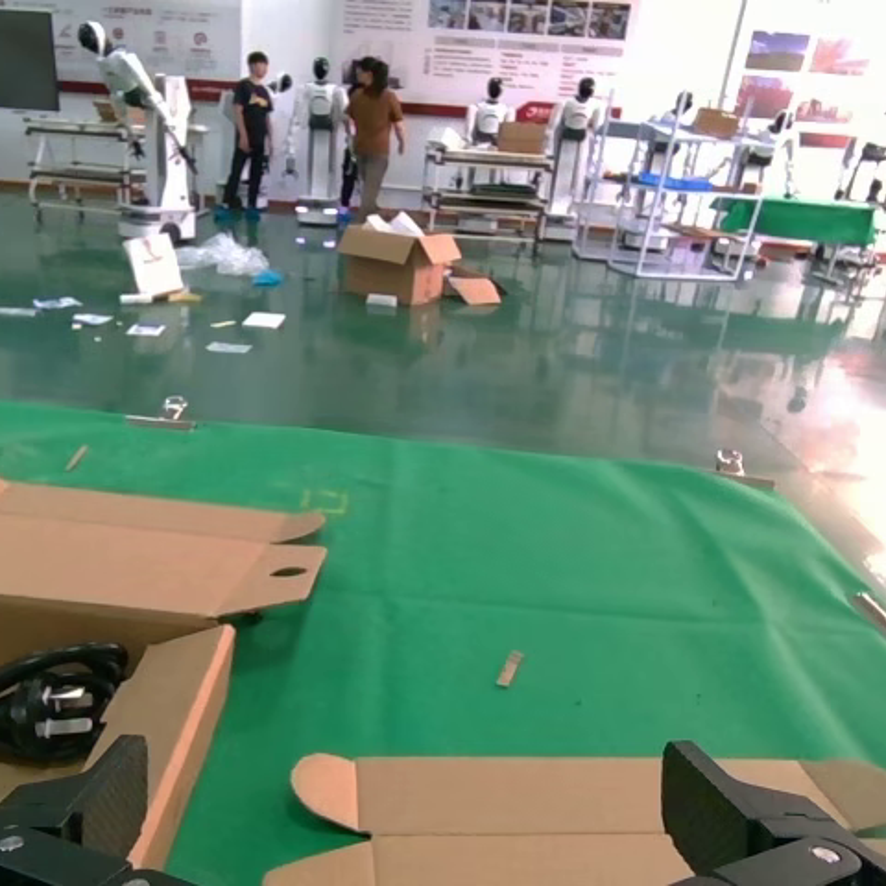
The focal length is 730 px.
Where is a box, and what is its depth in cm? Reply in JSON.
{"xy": [401, 266], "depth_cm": 405.8}
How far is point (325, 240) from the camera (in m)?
5.37
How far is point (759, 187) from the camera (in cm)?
461.0
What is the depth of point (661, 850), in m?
0.34
